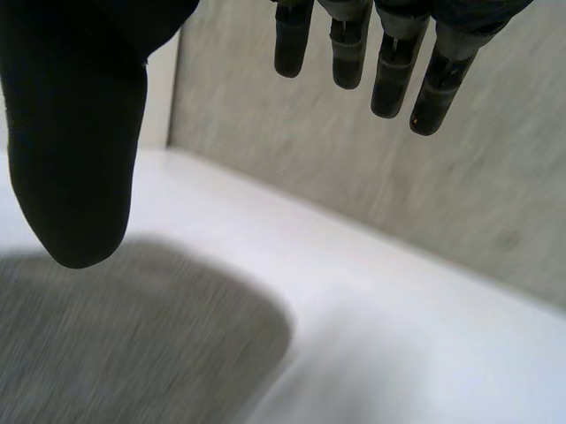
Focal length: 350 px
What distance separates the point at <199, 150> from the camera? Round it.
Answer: approximately 86 centimeters
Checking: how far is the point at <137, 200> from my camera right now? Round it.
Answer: approximately 54 centimeters
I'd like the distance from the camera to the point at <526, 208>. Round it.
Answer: approximately 50 centimeters
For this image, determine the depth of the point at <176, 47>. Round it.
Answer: approximately 84 centimeters
